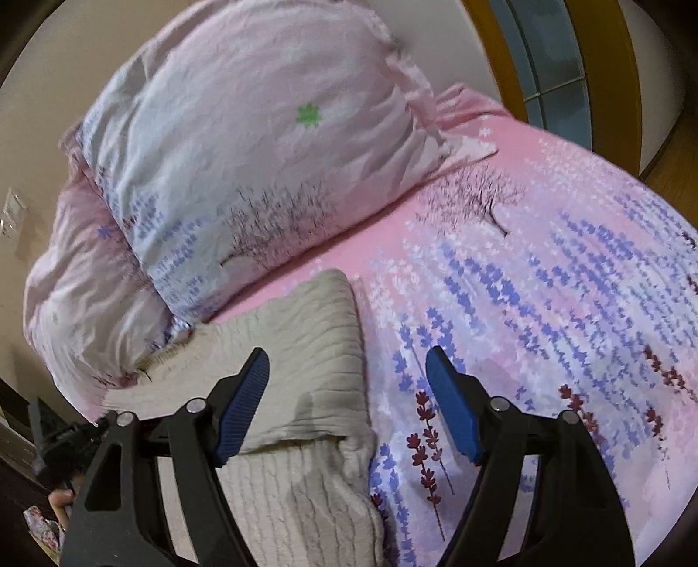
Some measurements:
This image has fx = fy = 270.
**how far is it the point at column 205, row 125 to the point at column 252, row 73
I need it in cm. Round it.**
7 centimetres

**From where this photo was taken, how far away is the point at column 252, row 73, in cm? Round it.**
18 centimetres

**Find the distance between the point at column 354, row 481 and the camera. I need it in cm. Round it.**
13 centimetres

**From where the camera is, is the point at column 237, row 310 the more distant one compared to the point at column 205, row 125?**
Yes

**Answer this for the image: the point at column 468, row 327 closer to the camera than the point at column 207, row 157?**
Yes

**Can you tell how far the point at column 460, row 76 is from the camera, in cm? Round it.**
33 centimetres

